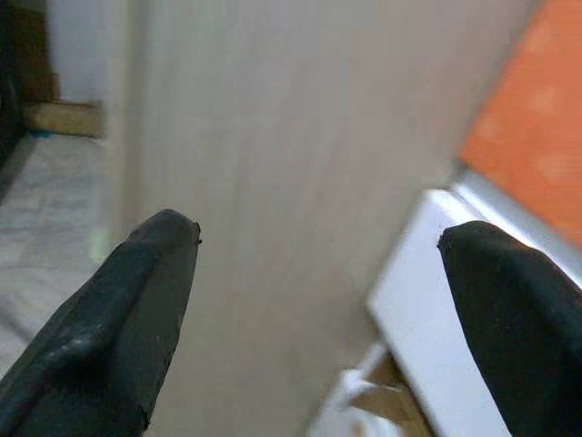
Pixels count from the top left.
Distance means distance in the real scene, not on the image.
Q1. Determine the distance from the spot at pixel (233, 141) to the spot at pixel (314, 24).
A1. About 8.0cm

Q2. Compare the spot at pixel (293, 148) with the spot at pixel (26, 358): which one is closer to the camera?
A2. The spot at pixel (26, 358)

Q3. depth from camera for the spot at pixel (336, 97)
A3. About 23.1cm

